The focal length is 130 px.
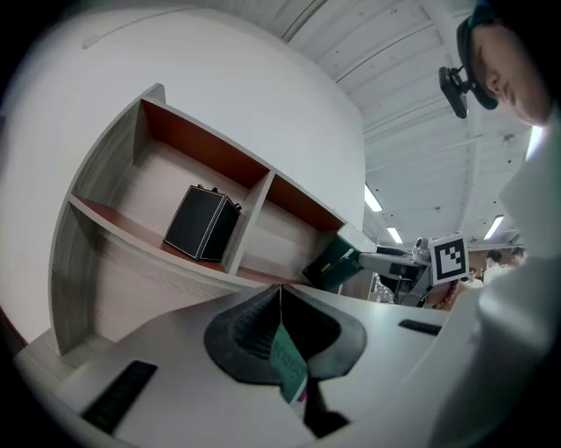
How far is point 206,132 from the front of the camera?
0.623 feet

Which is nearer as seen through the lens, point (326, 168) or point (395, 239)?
point (326, 168)

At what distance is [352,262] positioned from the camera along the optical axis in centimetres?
21.9

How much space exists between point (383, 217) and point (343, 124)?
330.0 centimetres

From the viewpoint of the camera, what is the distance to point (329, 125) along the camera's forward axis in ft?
2.079

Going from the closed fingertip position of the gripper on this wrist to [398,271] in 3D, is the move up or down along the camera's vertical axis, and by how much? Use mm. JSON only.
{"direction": "down", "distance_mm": 23}

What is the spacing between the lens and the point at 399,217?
272.4 centimetres

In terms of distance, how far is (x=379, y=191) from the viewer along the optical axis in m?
2.257

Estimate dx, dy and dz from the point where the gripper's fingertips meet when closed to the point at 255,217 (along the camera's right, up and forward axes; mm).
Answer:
(-50, 62, 113)

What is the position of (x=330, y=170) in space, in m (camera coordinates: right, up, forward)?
(0.235, 0.244, 0.574)

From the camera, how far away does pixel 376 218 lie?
317.3 centimetres

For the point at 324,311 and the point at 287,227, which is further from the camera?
the point at 287,227

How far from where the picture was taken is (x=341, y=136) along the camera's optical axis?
0.697 m

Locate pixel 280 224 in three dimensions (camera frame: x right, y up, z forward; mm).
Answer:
(1, -7, 405)

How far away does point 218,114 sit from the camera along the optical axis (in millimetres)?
316

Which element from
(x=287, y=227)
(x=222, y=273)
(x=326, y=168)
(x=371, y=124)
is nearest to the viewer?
(x=222, y=273)

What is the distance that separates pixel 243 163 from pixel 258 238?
201 millimetres

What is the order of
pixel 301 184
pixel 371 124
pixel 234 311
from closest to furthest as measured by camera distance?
1. pixel 234 311
2. pixel 301 184
3. pixel 371 124

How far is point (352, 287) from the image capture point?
51.4 cm

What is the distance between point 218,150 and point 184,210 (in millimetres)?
134

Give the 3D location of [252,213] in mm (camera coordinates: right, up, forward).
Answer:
(-48, 16, 225)

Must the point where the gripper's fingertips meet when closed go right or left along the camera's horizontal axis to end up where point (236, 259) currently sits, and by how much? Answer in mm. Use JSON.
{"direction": "left", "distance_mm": 77}

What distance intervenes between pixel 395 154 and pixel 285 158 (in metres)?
2.127

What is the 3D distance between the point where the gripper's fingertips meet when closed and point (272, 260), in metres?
0.279

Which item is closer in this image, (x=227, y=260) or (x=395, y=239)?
(x=227, y=260)

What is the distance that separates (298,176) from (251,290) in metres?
0.436

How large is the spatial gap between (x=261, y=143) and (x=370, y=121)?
5.831 feet
